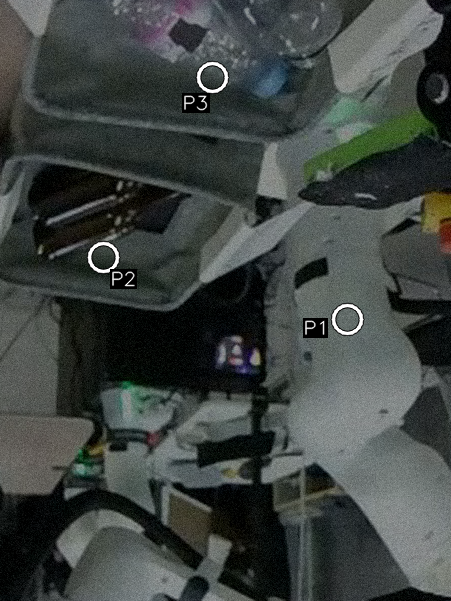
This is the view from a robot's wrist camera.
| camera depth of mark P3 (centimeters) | 57 |
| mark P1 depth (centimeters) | 84 |
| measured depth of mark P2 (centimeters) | 85 |
